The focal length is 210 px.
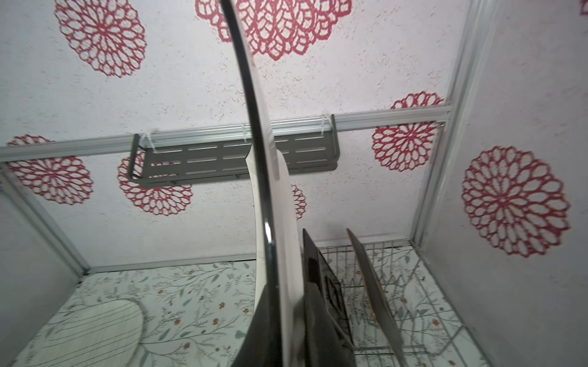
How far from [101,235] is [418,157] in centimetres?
103.5

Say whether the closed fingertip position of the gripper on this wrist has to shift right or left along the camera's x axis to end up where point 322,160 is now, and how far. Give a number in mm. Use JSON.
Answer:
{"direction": "right", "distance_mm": 69}

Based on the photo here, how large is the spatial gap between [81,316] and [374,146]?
94.5 cm

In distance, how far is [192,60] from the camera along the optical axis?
1.501 feet

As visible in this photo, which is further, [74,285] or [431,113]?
[74,285]

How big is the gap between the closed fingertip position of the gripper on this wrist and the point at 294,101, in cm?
47.1

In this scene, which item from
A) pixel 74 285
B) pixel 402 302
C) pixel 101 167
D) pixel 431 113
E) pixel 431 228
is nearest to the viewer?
pixel 431 113

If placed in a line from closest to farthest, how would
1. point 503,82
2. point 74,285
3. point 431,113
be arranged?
point 503,82 < point 431,113 < point 74,285

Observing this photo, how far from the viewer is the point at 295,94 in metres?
0.498

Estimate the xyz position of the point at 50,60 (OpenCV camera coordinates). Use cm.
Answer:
(-52.7, -24.4, 44.9)

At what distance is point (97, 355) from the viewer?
0.499 metres

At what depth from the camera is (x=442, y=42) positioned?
45.5 cm

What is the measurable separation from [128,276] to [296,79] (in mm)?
796

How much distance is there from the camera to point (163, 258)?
0.750 m

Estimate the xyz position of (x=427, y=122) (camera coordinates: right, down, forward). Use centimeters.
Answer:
(35.7, -14.1, 54.3)

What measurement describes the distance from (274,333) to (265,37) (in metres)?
0.503

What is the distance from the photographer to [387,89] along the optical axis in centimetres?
49.8

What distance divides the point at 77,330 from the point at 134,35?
721mm

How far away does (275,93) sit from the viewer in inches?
19.51

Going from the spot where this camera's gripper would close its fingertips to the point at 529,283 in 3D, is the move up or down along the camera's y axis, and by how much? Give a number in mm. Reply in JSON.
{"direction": "down", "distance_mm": 135}

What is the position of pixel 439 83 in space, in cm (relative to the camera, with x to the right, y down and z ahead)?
(35.6, -21.6, 49.6)

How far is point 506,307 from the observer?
43.9 cm

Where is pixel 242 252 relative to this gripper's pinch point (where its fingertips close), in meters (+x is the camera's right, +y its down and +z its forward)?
(-0.179, 0.199, 0.647)

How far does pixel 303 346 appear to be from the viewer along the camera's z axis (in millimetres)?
73

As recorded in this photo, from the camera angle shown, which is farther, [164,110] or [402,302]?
[402,302]

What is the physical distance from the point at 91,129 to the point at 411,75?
801mm

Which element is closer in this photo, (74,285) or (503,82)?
(503,82)
